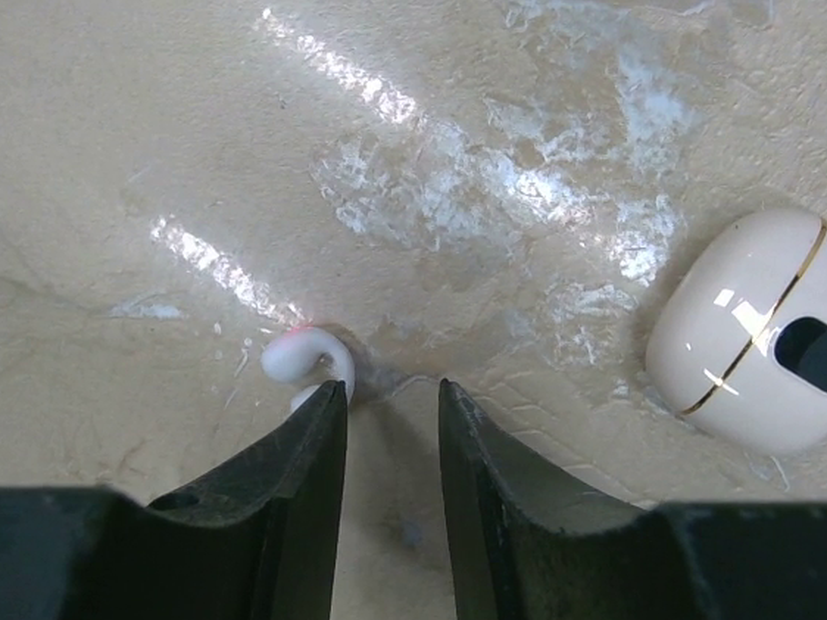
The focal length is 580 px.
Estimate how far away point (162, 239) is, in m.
0.169
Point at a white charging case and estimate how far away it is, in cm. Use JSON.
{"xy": [752, 343], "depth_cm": 12.4}
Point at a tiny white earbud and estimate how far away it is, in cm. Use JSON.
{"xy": [297, 351], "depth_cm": 15.9}
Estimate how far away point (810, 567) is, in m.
0.031
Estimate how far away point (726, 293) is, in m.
0.127
